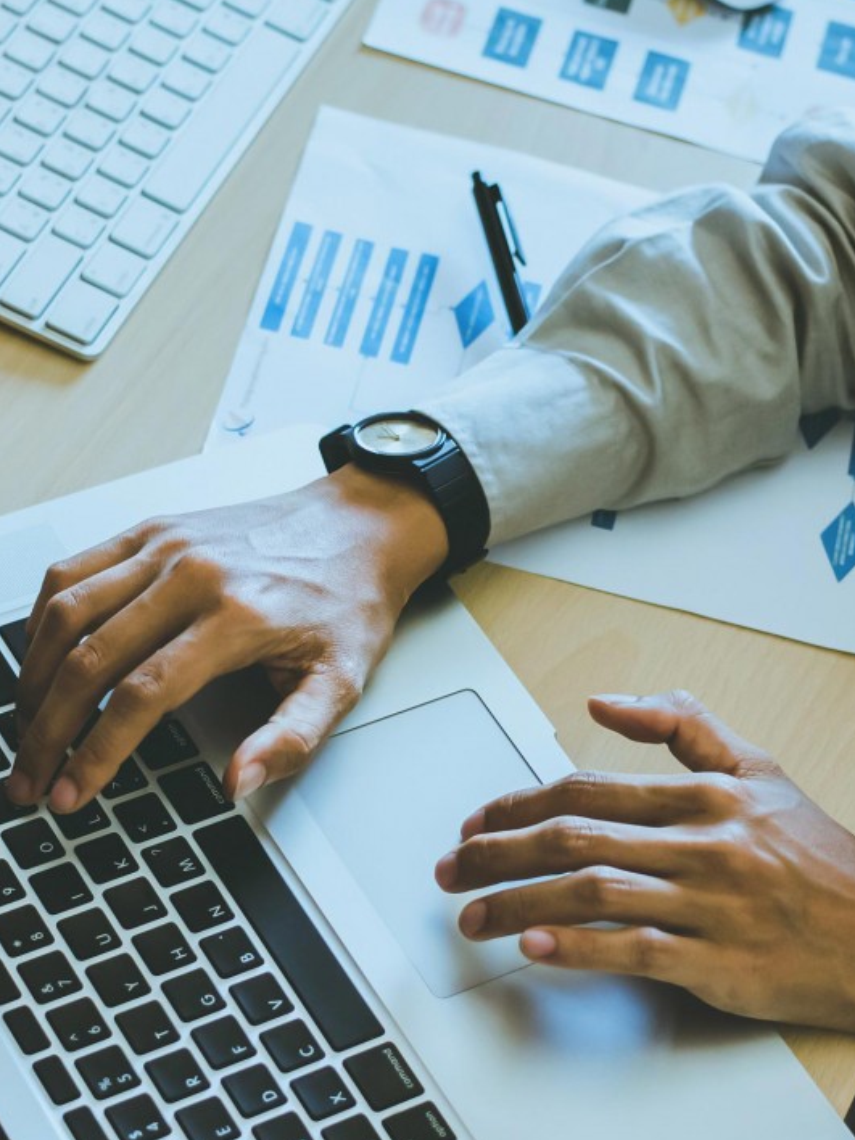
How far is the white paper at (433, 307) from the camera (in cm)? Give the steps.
Opposite edges: (327, 108), (213, 447)
Real size ≈ 19.0 cm
Apparent size = sqrt((327 - 213)^2 + (447 - 108)^2) = 358 px
Focal length ≈ 1660 px
Distance from the camera = focal length * real size / apparent size = 1660 * 19.0 / 358 = 88.1 cm
